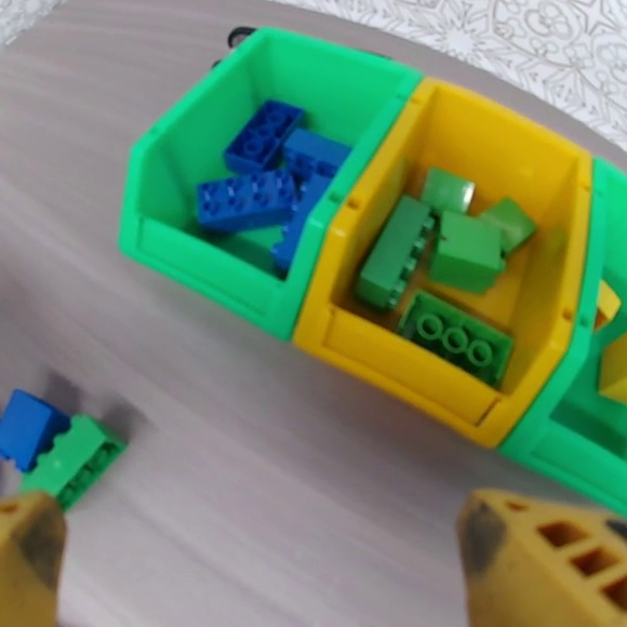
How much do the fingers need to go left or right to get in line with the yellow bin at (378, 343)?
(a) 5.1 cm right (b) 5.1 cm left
(a) 5.1 cm right
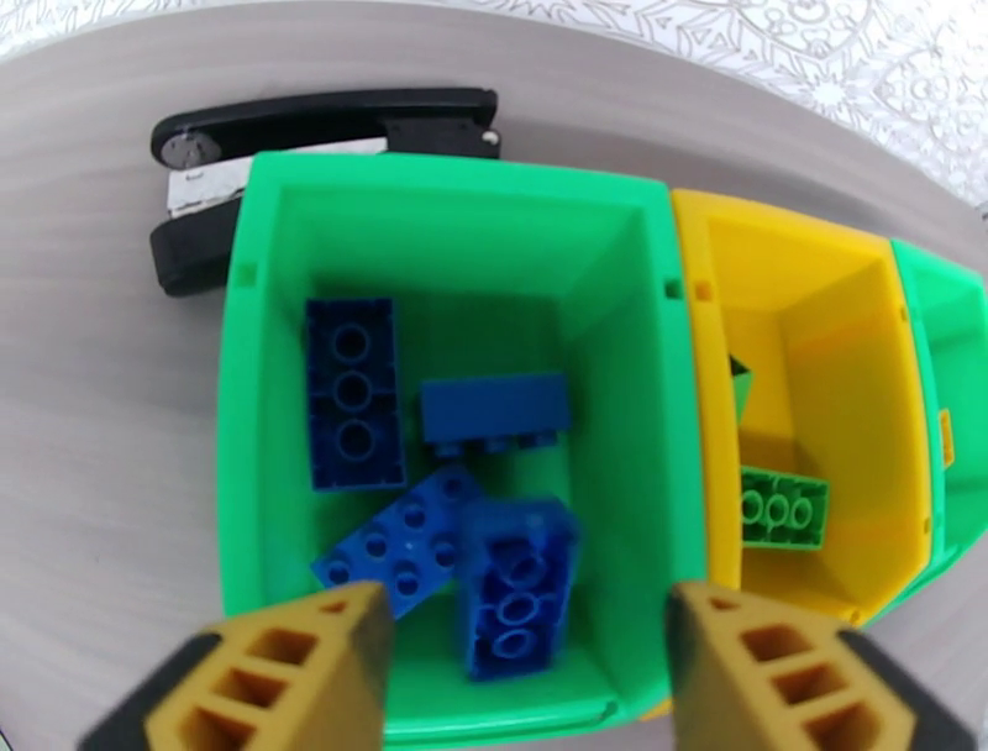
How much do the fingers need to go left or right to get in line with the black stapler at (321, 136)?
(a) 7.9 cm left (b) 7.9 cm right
(a) 7.9 cm left
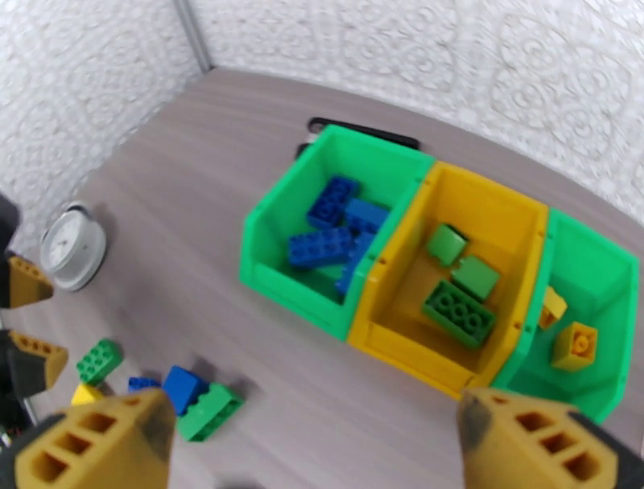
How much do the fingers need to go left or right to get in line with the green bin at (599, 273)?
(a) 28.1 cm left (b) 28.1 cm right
(b) 28.1 cm right
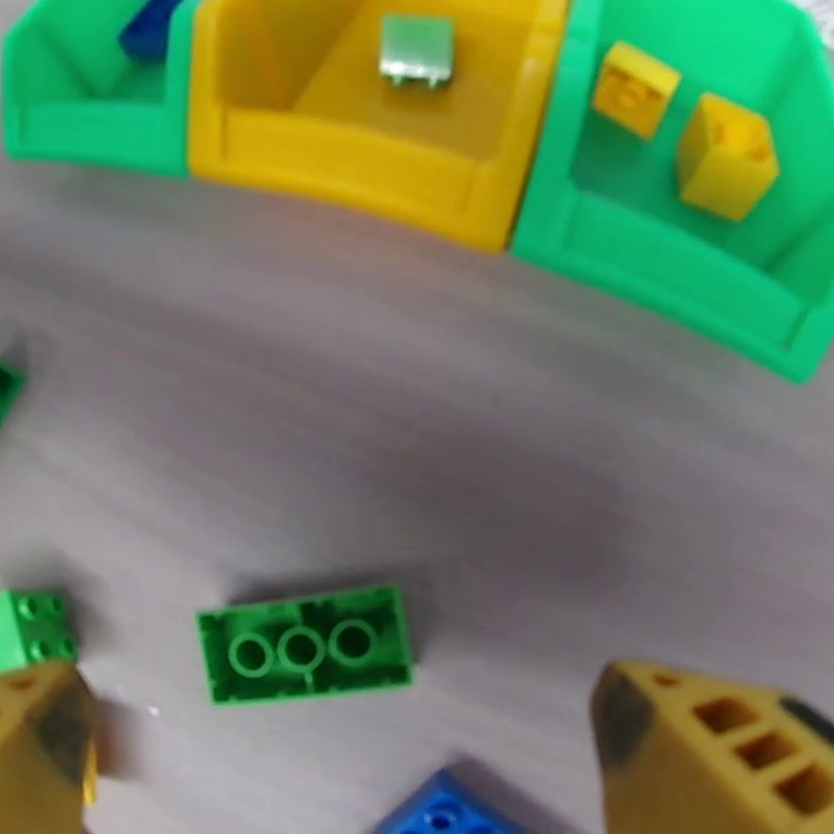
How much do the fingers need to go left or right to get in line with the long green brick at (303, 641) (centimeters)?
1.6 cm left.
